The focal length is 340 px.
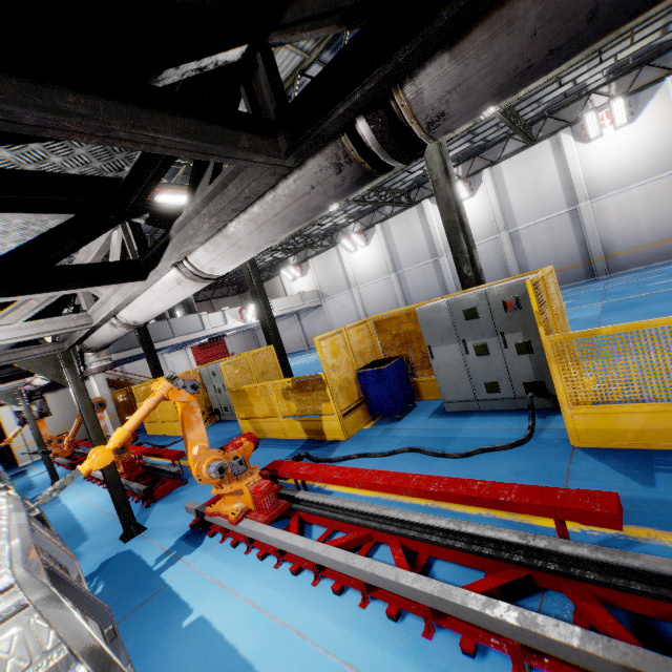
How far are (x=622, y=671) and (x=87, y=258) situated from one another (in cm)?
559

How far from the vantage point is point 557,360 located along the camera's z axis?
4.27 metres

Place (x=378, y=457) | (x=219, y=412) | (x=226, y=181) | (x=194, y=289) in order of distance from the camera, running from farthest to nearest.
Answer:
1. (x=219, y=412)
2. (x=378, y=457)
3. (x=194, y=289)
4. (x=226, y=181)

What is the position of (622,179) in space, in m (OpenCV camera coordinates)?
(14.13, -7.75, 16.59)

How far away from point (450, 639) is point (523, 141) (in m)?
22.8

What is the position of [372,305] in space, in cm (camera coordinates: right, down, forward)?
(299, -256, 2772)

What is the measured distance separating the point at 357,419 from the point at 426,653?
4956 mm

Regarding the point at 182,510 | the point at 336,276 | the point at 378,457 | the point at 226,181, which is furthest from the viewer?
the point at 336,276

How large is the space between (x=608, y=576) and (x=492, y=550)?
768mm

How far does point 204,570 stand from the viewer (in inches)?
169

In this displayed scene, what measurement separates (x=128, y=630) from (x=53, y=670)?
1.10 metres

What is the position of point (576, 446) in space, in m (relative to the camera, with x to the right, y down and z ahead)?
(3.12, 1.44, 4.36)

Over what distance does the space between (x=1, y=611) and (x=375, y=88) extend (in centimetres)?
281

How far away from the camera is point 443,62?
1258mm

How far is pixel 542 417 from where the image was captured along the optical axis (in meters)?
5.39

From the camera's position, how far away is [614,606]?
233 cm

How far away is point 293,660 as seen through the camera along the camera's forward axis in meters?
2.76

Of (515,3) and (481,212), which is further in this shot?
(481,212)

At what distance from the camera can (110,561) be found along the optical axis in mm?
5242

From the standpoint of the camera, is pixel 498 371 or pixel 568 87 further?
pixel 568 87

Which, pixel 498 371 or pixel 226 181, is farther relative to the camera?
pixel 498 371

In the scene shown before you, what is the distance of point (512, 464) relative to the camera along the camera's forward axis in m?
4.42

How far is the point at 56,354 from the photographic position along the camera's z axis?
5.60 metres
